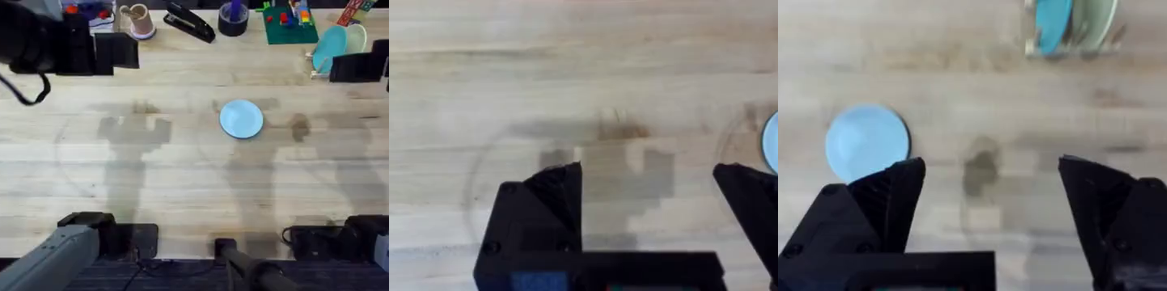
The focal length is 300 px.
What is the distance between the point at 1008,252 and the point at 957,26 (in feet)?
1.048

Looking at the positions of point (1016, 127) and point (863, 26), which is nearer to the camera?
point (1016, 127)

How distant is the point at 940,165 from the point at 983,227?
10.2 cm

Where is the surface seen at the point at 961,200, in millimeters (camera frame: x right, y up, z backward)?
(-14, -74, -405)

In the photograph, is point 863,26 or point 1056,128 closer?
point 1056,128

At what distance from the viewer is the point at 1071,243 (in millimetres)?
389

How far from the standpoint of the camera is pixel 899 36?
426 mm

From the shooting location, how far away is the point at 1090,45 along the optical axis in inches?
13.60

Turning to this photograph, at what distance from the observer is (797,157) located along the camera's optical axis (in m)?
0.429

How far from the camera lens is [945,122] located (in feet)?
1.352

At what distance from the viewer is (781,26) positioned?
44.4cm

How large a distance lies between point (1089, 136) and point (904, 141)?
251mm

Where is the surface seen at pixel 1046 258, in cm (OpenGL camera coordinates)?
(9.9, -15.1, -39.1)

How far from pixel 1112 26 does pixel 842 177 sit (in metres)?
0.426

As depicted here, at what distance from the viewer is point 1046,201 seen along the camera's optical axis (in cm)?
39.4

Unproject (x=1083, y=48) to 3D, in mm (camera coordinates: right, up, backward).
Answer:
(146, 128, -382)

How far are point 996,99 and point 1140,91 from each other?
0.645 ft

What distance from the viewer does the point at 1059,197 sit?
392 millimetres

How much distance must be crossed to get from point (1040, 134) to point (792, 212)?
35.9 cm

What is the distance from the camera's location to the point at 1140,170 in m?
0.384
